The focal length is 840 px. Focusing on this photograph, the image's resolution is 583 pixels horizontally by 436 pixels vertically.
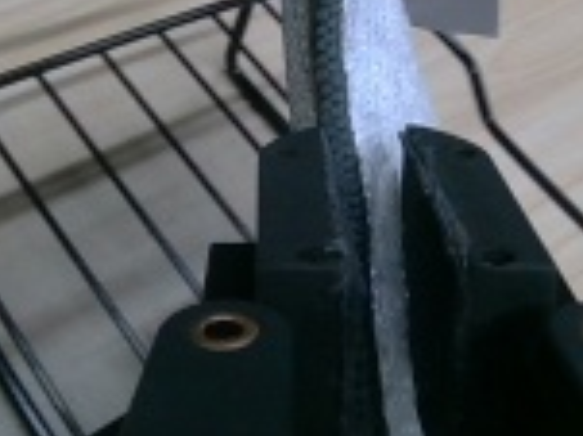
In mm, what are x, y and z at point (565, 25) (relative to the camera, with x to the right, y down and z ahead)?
(108, -76, 324)

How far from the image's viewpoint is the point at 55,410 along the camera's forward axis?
19.0 cm

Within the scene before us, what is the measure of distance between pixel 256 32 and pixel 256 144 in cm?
4.8

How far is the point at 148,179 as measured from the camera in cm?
23.0

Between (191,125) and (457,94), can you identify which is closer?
(191,125)

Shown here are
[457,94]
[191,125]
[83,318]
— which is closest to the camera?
[83,318]

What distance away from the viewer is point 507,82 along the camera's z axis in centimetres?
29.5

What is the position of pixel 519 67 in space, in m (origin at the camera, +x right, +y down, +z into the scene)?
(0.083, -0.055, 0.301)

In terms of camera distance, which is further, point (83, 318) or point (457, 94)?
point (457, 94)

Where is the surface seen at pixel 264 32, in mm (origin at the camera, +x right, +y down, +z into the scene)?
(-9, -61, 273)

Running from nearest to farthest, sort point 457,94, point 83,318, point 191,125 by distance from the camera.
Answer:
point 83,318
point 191,125
point 457,94

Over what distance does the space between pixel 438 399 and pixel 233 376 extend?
2.7 cm

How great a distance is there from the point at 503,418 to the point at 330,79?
56 millimetres

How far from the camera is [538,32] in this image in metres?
0.316

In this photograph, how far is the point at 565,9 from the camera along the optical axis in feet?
1.081

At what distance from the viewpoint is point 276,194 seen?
91 millimetres

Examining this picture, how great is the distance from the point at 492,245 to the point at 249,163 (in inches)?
6.60

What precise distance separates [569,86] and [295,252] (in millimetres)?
250

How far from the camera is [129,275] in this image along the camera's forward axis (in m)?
0.213

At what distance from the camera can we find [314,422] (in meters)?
0.082

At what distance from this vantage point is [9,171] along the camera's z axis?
0.219 meters
